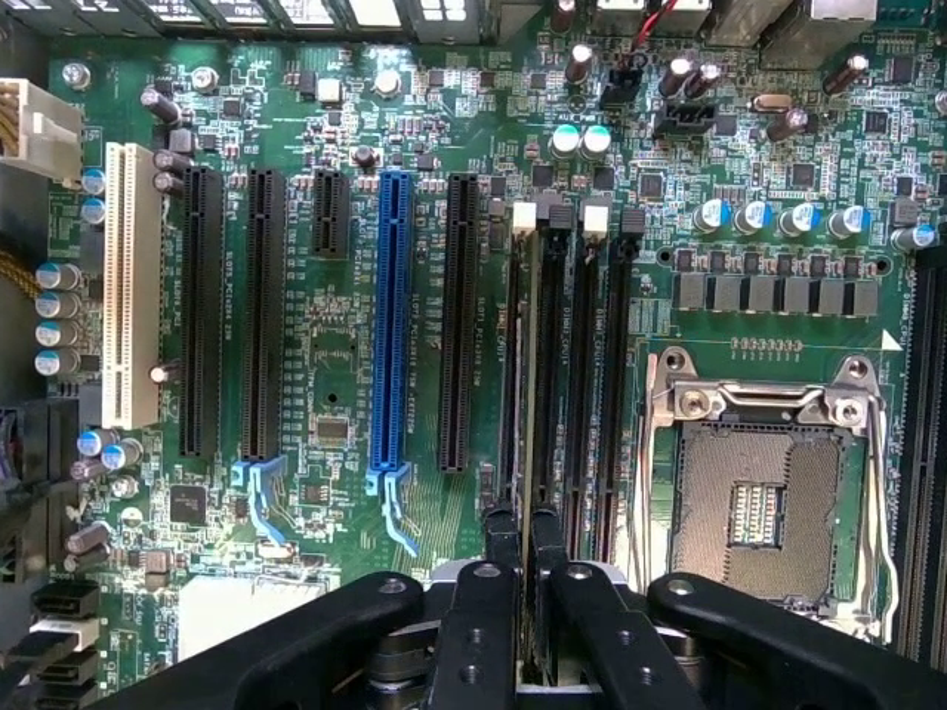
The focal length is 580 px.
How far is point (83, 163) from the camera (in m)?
0.185
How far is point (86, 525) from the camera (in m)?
0.192
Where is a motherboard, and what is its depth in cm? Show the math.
Pixel: (583, 269)
Edge pixels: (37, 367), (914, 310)
Apparent span = √((914 - 37)² + (367 - 310)²) = 879 px
Real span ≈ 27.3 cm
Depth = focal length · real span / apparent span = 580 · 27.3 / 879 = 18.0 cm
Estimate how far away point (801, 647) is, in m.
0.082
